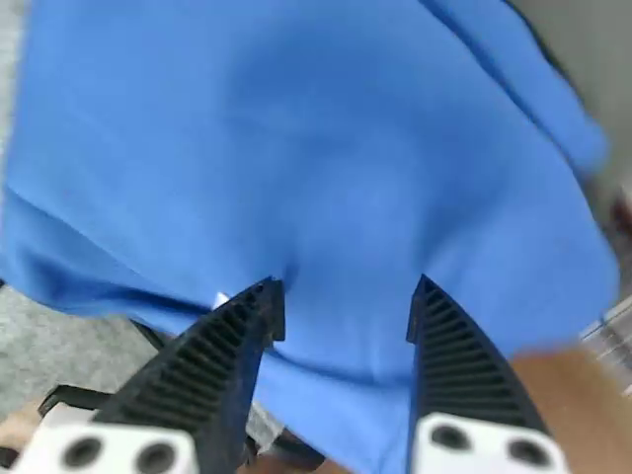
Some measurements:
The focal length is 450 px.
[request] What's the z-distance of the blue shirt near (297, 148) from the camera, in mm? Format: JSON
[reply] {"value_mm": 156}
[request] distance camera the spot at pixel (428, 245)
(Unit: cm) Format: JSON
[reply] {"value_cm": 16.7}
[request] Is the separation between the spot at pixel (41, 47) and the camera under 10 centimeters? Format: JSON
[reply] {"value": false}
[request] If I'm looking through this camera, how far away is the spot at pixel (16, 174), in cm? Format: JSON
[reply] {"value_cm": 15.8}
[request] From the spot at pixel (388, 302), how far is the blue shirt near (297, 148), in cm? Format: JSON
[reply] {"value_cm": 7.0}
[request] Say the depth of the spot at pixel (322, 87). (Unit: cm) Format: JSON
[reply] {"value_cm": 14.7}
